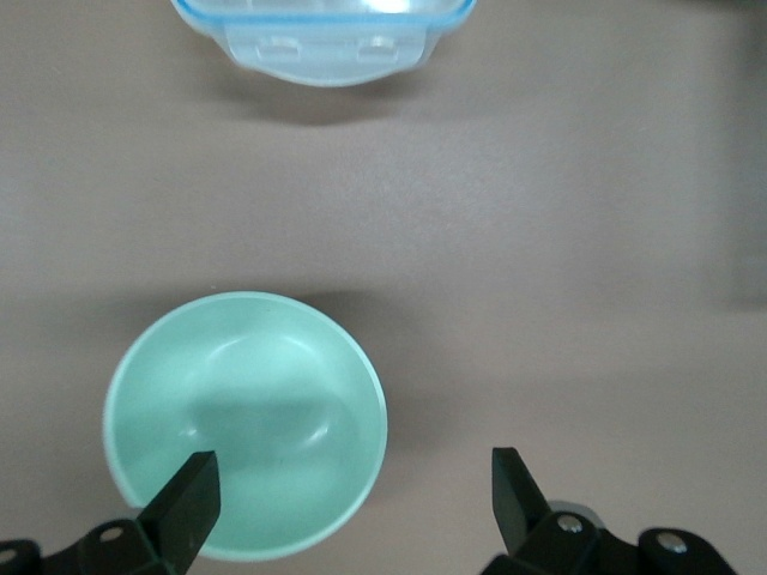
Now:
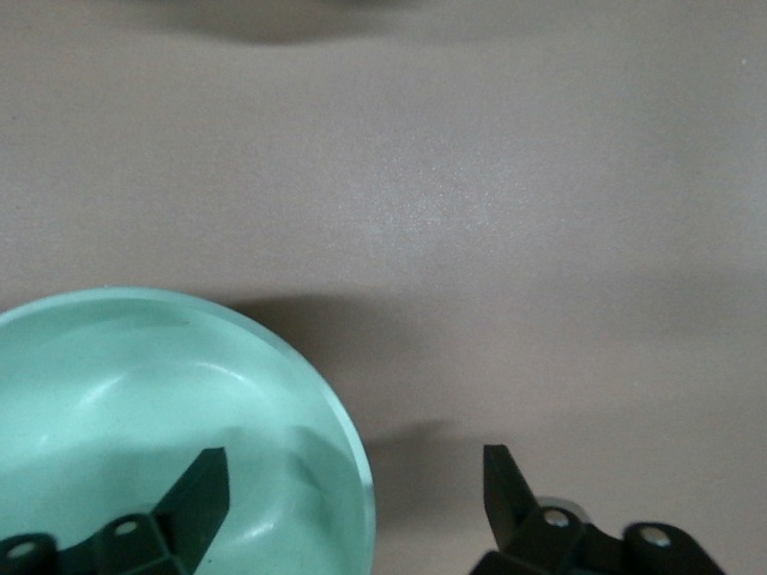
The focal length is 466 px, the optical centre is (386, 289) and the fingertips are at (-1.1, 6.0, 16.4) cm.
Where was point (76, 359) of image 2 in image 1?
[201, 333]
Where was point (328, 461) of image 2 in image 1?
[359, 402]
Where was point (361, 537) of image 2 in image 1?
[375, 455]
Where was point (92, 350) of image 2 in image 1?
[211, 327]
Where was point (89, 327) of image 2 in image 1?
[210, 314]
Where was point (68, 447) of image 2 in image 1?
[194, 388]
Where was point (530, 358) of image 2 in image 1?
[492, 334]
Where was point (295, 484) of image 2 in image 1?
[334, 415]
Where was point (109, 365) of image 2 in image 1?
[221, 336]
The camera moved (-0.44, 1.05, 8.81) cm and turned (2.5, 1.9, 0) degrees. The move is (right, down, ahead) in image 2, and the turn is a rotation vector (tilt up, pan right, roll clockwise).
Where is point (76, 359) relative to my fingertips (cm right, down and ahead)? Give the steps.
Same point in image 1: (201, 333)
Lens distortion: small
With the camera's turn undone = (201, 333) rotated by (-2.5, -1.9, 0) degrees = (182, 354)
Parallax in x = 182 - 76 = 106 px
Pixels from centre = 182 - 386 = -204 px
Depth = (focal length · move right - pixels from centre · move ahead) / parallax = (466 · (-0.44) - (-204) · 8.81) / 106 = (-205.04 - (-1797.24)) / 106 = 1592.2 / 106 = 15.0 cm
Right of the camera ≈ -10.1 cm
Down from the camera ≈ 2.3 cm
Offset = (right, down, depth) - fingertips = (-10.1, 2.3, 15.0) - (-1.1, 6.0, 16.4) = (-9.0, -3.7, -1.4) cm
Would closing now pinch that exact spot? no
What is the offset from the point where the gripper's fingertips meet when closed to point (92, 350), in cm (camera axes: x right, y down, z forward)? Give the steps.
Same point in image 1: (211, 327)
Lens distortion: small
With the camera's turn undone = (211, 327) rotated by (-2.5, -1.9, 0) degrees = (192, 348)
Parallax in x = 192 - 92 = 100 px
Pixels from centre = 192 - 386 = -194 px
Depth = (focal length · move right - pixels from centre · move ahead) / parallax = (466 · (-0.44) - (-194) · 8.81) / 100 = (-205.04 - (-1709.14)) / 100 = 1504.1 / 100 = 15.0 cm
Right of the camera = (x - centre x) · depth / focal length = (92 - 386) · 15.0 / 466 = -9.5 cm
Down from the camera = (y - centre y) · depth / focal length = (350 - 289) · 15.0 / 466 = 2.0 cm
Offset = (right, down, depth) - fingertips = (-9.5, 2.0, 15.0) - (-1.1, 6.0, 16.4) = (-8.4, -4.0, -1.4) cm
Would closing now pinch that exact spot? no
